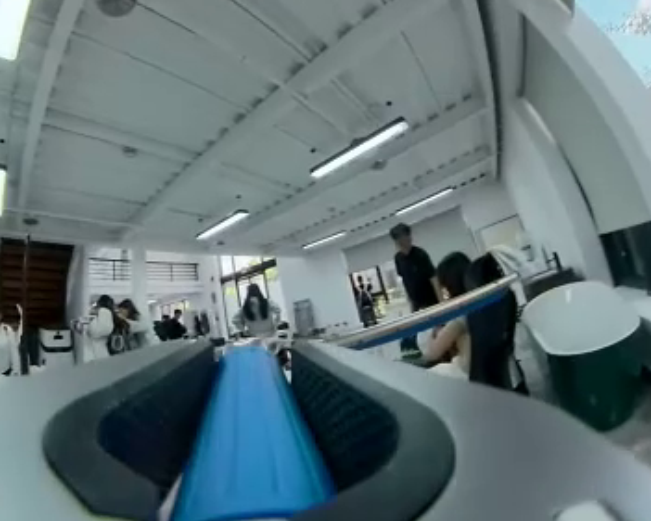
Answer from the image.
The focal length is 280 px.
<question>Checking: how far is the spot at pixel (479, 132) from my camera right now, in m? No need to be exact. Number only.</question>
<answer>3.7</answer>
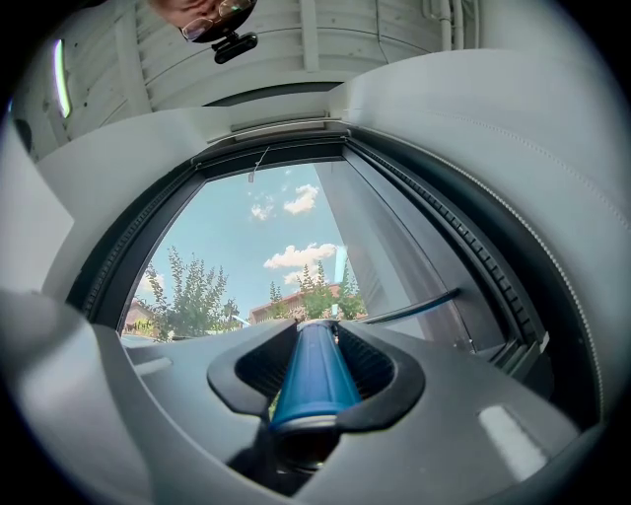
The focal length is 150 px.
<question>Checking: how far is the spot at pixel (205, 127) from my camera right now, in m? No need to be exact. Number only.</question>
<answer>0.6</answer>
